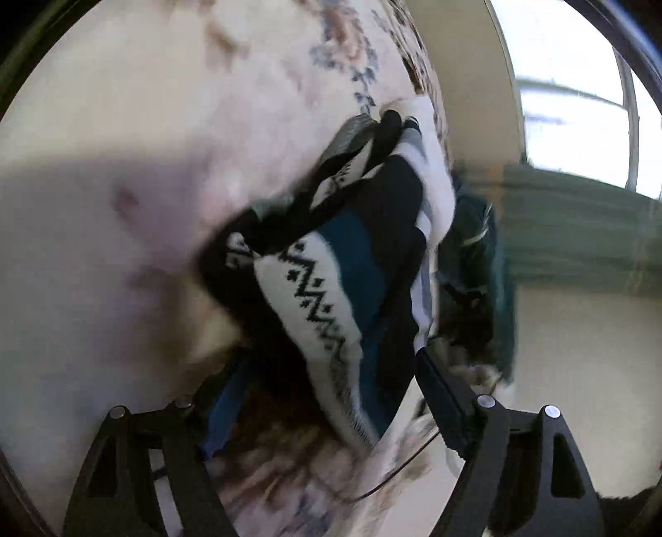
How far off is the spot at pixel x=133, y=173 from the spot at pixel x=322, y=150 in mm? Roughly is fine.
Around 150 millimeters
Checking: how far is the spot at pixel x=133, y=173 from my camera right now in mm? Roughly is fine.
Around 70 millimeters
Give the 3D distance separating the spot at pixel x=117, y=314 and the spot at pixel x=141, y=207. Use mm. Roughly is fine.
Around 43 millimeters
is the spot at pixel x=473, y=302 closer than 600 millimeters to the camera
No
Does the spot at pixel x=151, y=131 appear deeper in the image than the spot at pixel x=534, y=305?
No
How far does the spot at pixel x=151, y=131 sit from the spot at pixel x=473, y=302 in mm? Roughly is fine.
Around 894 millimeters
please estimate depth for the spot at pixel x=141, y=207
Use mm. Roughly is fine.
Around 77 millimeters
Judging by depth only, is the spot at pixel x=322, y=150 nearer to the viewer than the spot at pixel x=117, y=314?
No
